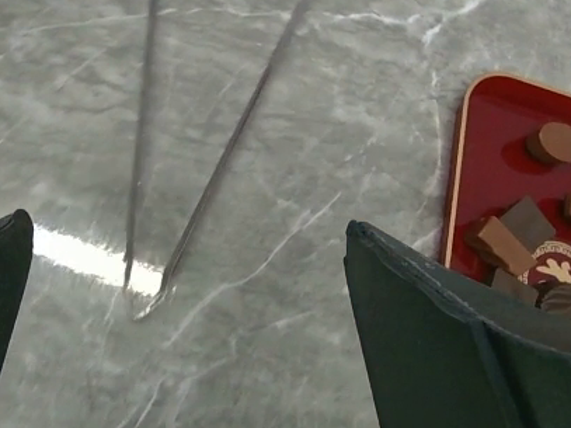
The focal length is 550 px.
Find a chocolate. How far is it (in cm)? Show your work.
Pixel: (557, 143)
Edge pixels: (557, 122), (557, 163)
Apparent size = 163 - 122 = 41 px
Actual size ≈ 2.6 cm
Depth = focal length · actual size / apparent size = 550 · 2.6 / 41 = 34.9 cm
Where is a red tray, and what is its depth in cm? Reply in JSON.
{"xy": [505, 105], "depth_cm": 35.8}
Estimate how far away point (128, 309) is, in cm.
28.9
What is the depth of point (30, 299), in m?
0.283
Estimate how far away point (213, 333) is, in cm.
29.3
